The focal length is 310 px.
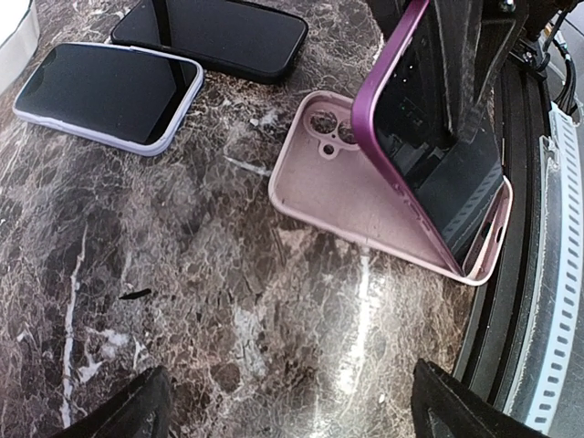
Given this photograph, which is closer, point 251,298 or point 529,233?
point 251,298

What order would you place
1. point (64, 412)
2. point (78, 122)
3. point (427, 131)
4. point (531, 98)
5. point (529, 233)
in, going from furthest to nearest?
point (531, 98) > point (529, 233) > point (78, 122) > point (64, 412) > point (427, 131)

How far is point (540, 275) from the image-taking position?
7.15 inches

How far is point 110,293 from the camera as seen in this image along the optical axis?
15.6 centimetres

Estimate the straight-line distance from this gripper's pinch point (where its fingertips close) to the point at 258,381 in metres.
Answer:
0.069

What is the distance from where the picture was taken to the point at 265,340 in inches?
6.21

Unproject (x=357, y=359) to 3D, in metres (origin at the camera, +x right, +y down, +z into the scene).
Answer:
(0.040, 0.077, 0.159)

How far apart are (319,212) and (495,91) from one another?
0.217m

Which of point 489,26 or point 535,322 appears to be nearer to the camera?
point 489,26

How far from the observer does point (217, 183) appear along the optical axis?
18.0 centimetres

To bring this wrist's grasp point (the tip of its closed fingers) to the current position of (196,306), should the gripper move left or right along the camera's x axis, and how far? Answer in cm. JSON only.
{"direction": "left", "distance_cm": 5.0}

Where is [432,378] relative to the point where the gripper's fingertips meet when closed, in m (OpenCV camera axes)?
(0.042, -0.007, -0.014)

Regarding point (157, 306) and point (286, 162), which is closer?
point (157, 306)

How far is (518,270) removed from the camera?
18.3 cm

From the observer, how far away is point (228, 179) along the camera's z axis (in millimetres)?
181

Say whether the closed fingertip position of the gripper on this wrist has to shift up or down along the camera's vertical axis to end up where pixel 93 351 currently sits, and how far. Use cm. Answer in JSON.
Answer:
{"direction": "down", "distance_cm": 2.1}

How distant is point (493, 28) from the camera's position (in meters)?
0.093

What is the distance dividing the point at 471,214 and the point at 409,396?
0.110 m

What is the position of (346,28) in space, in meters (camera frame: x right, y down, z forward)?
(0.053, -0.163, 0.230)

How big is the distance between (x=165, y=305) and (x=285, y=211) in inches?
3.33

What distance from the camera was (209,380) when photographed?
0.149 meters

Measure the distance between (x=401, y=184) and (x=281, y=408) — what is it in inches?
5.12

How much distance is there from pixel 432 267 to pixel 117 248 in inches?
7.34

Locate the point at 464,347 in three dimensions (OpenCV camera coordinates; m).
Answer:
(0.114, 0.080, 0.165)

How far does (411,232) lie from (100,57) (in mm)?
252

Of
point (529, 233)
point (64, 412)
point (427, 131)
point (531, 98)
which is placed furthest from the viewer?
point (531, 98)

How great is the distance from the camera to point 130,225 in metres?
0.168
